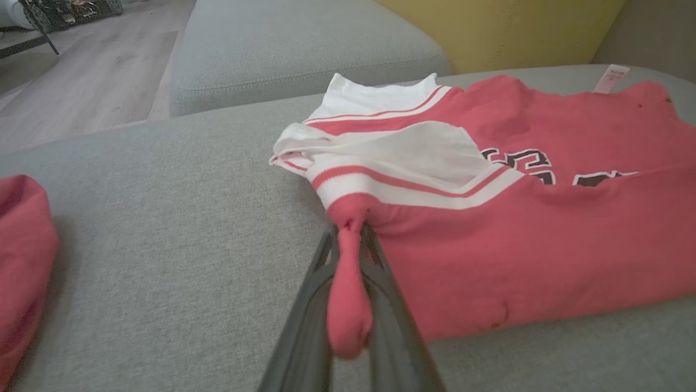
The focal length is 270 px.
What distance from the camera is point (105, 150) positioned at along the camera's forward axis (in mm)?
256

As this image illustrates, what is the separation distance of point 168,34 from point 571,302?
237.5 cm

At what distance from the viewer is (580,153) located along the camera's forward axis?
0.214 m

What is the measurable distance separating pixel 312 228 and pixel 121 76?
1704 mm

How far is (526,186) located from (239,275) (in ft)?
0.609

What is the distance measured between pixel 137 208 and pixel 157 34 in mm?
2234

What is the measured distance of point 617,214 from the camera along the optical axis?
170mm

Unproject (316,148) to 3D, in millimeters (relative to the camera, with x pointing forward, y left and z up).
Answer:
(160, 19, 36)

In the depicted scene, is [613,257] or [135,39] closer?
[613,257]

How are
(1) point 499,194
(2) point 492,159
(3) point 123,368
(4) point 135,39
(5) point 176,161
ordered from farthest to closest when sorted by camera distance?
(4) point 135,39 > (5) point 176,161 > (2) point 492,159 > (1) point 499,194 > (3) point 123,368

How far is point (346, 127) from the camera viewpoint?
0.228 meters

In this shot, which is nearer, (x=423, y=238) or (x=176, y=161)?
(x=423, y=238)

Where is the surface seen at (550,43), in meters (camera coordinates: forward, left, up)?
(0.496, -0.393, 0.320)

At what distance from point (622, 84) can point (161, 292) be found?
1.849 ft

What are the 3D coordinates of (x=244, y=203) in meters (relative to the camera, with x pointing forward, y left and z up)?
(0.191, 0.075, 0.003)

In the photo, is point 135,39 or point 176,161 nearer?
point 176,161

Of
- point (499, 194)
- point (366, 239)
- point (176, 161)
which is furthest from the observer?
point (176, 161)

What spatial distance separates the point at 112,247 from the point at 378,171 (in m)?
0.180

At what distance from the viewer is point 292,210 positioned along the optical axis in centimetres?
18.6

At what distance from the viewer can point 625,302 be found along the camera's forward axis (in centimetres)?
13.4

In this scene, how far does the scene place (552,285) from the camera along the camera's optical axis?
13.0 centimetres

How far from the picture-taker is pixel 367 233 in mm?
99

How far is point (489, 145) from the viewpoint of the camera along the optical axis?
0.215 metres
